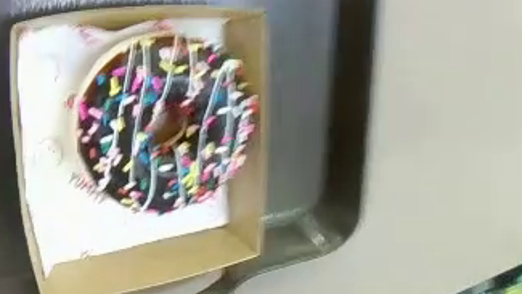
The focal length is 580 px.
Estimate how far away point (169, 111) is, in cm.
27.6
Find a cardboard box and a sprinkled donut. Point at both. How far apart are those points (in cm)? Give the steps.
Cardboard box: at (174, 259), depth ~ 32.2 cm
Sprinkled donut: at (164, 110), depth ~ 27.4 cm
Difference across the image ~ 8.5 cm
Depth difference = 32.2 - 27.4 = 4.8 cm
Straight-line distance = sqrt(difference across the image**2 + depth difference**2) = sqrt(8.5**2 + 4.8**2) = 9.8 cm
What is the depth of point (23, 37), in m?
0.24
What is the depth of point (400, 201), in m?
0.45
